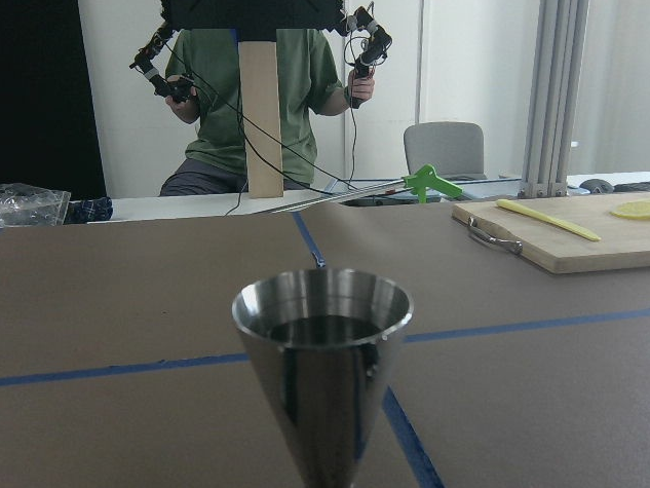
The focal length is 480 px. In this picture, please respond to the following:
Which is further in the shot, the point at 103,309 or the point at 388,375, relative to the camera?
the point at 103,309

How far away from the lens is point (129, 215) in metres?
1.14

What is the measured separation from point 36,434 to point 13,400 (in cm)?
4.3

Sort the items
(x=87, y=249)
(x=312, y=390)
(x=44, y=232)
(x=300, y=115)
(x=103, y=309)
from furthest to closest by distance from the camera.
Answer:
(x=300, y=115) > (x=44, y=232) > (x=87, y=249) > (x=103, y=309) > (x=312, y=390)

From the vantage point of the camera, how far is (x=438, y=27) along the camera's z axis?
2541mm

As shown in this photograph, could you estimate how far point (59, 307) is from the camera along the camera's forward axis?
405 millimetres

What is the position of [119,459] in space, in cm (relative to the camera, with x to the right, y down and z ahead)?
(-10.1, 10.6, 23.4)

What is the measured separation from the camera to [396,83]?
101.83 inches

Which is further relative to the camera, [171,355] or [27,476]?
[171,355]

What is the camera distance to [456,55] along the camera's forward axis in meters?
2.60

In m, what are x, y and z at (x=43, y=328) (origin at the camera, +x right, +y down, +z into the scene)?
(-0.218, 0.065, 0.370)

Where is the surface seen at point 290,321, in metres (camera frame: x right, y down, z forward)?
(-0.010, 0.023, 0.143)

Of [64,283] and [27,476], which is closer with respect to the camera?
[27,476]

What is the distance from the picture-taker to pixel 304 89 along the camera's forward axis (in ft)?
5.25

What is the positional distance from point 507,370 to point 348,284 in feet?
0.66

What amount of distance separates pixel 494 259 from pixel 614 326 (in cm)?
15.3

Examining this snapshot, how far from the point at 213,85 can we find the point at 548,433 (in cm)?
152.9

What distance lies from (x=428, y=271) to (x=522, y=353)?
158 millimetres

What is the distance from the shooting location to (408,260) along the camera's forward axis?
50.1 cm

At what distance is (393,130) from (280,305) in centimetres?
262.4

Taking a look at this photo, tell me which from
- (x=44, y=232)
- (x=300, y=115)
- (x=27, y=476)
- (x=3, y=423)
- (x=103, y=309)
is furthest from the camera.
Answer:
(x=300, y=115)

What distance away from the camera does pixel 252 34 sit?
118.1cm

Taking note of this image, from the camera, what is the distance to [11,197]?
880 mm
